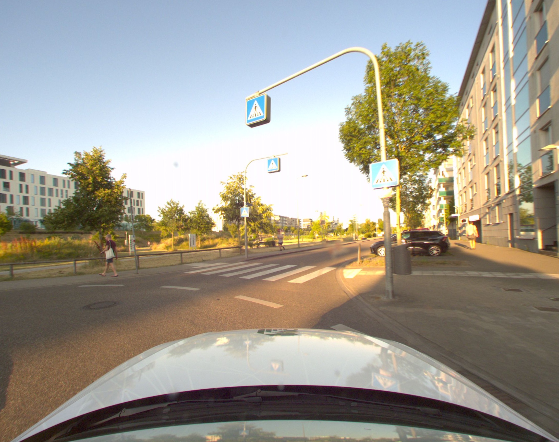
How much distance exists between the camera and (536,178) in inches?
500

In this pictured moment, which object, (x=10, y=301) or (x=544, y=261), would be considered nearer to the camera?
(x=10, y=301)

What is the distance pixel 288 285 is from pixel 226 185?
47.9ft

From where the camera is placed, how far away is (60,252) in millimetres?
21091

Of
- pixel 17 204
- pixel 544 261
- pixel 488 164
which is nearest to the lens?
pixel 544 261

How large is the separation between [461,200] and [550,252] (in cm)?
2546

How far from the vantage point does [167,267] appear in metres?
12.4

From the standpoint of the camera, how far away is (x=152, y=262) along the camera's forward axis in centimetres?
1604

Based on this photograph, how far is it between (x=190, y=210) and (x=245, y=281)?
3473 centimetres

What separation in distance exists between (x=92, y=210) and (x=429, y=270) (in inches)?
666

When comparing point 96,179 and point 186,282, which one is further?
point 96,179

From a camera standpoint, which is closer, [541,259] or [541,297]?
[541,297]

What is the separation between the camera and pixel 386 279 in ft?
25.2

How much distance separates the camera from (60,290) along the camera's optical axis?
7.51 meters

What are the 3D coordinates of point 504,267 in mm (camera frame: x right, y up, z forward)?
(7781, -1596, 8709)

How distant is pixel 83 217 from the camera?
1286 cm

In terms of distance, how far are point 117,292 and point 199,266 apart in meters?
5.41

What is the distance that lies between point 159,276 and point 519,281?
11564 mm

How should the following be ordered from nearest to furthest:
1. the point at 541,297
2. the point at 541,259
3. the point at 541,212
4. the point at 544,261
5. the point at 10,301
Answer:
the point at 541,297, the point at 10,301, the point at 544,261, the point at 541,259, the point at 541,212

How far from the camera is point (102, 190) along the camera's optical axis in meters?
13.4

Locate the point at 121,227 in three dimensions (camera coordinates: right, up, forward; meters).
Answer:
(-9.27, -0.39, 14.30)

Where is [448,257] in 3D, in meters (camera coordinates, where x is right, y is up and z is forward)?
(8.47, -1.84, 12.53)

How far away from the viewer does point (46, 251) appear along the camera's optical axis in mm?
20664
